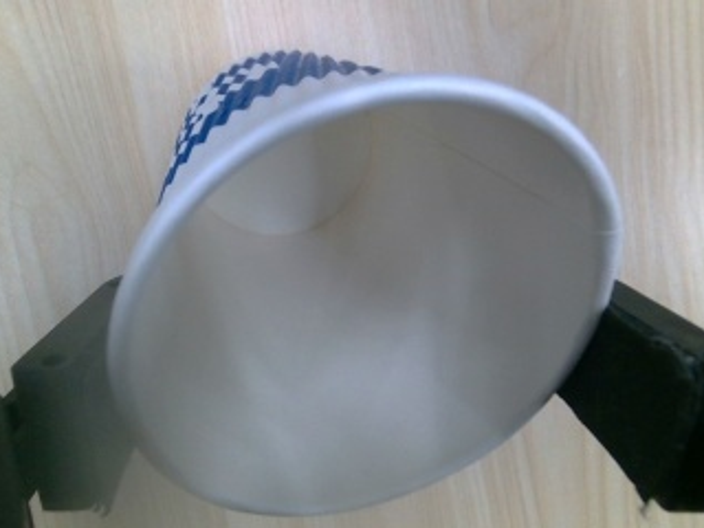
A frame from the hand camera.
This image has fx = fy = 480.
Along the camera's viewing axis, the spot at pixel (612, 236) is eight centimetres out.
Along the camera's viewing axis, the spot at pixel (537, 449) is twenty centimetres out.
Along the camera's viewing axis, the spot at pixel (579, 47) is eighteen centimetres out.
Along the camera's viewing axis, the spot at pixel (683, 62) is nineteen centimetres out.
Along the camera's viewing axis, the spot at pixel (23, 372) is six centimetres out.
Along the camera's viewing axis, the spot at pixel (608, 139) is nineteen centimetres out.
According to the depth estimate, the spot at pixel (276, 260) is fourteen centimetres from the camera.
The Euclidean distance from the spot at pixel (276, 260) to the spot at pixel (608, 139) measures thirteen centimetres.
